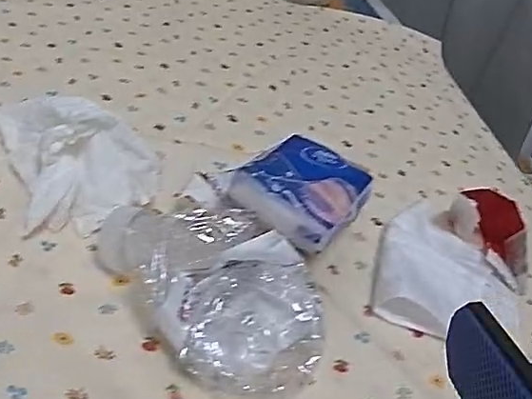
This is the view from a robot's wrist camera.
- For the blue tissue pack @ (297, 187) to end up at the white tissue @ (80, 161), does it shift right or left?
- left
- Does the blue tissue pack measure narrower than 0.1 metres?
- yes
